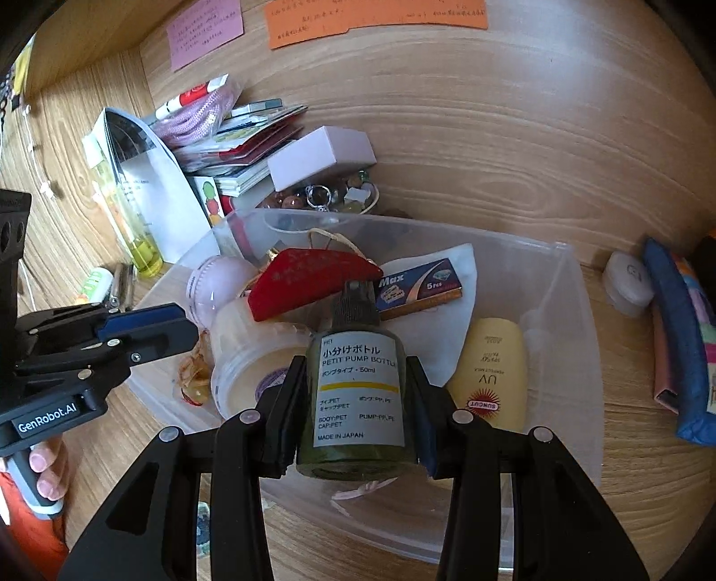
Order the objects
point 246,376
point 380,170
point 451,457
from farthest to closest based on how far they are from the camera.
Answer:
point 380,170 → point 246,376 → point 451,457

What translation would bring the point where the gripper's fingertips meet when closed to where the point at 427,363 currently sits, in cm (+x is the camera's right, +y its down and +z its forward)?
(3.5, -0.4, 0.1)

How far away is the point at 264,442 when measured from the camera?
0.069m

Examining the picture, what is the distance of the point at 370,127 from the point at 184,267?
0.204m

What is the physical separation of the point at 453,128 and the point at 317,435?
0.244m

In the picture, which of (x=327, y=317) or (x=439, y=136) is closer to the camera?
(x=327, y=317)

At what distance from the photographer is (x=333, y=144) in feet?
0.618

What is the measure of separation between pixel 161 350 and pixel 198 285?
0.238ft

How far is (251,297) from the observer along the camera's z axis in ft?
0.516

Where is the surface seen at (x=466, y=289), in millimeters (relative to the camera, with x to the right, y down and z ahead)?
(61, -4, 141)

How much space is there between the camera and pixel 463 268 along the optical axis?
0.145 m

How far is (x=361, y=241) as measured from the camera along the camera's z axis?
0.603ft

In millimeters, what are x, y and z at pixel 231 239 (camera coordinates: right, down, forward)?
(-102, -49, 212)

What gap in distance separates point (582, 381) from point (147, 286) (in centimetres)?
42.3

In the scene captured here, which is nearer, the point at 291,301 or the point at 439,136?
the point at 291,301

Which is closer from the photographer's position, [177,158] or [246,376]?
[246,376]

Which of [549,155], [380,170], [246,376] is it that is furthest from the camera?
[380,170]

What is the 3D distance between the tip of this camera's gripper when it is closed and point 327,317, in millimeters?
32

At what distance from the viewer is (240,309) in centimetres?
15.1

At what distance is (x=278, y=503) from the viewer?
0.122 m

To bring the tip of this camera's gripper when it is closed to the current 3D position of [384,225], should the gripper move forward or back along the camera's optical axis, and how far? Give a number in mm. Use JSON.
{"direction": "forward", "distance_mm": 39}

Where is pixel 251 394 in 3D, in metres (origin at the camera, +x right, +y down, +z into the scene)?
(-0.048, 0.046, 0.119)

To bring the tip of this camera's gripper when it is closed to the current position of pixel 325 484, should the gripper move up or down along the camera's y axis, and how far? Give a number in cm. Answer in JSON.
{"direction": "down", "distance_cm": 6.8}

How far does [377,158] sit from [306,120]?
8.7 cm

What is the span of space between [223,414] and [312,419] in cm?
6.5

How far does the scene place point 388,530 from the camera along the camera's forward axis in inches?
4.20

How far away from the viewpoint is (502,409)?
0.379 feet
